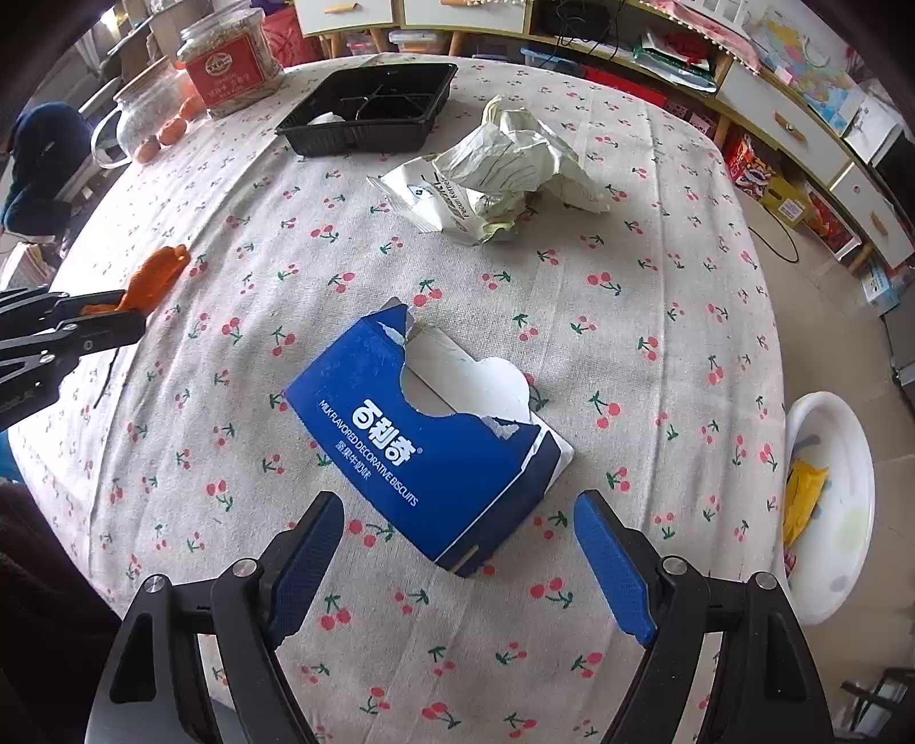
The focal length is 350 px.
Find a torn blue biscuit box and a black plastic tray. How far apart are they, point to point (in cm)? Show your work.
Torn blue biscuit box: at (433, 432), depth ≈ 12.6 cm
Black plastic tray: at (389, 107), depth ≈ 19.3 cm
Difference in the image plane ≈ 23.8 cm
Depth difference = 19.3 − 12.6 = 6.7 cm
Distance = √(difference in the image plane² + depth difference²) = √(23.8² + 6.7²) = 24.7 cm
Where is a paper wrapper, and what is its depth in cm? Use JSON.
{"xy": [430, 189], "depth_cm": 16.0}
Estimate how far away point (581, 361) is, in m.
0.153
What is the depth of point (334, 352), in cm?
13.6
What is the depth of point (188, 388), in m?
0.151
